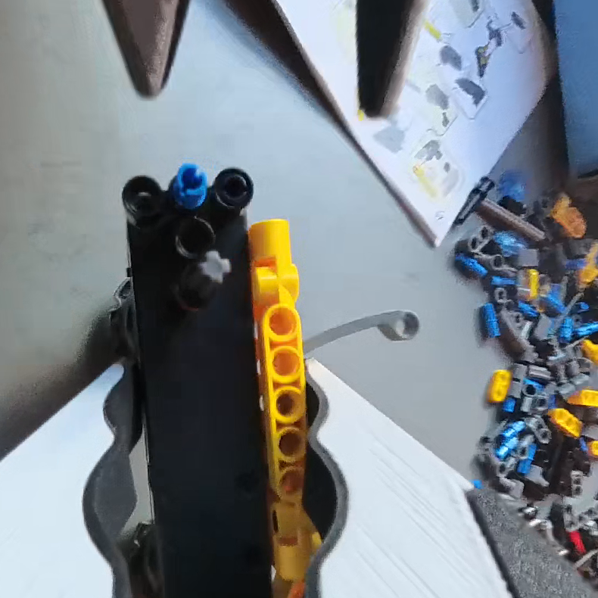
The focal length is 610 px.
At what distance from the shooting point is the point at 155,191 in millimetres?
124

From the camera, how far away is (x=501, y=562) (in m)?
0.081

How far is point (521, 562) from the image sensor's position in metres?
0.081

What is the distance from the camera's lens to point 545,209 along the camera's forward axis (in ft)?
1.089

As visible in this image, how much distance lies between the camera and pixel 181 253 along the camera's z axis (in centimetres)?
12.2

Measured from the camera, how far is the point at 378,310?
27.3 cm

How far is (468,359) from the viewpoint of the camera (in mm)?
300

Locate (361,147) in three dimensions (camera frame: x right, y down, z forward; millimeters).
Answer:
(23, -58, 277)

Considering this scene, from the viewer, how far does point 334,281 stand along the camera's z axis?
0.262m

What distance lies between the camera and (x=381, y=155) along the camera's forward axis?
281 mm
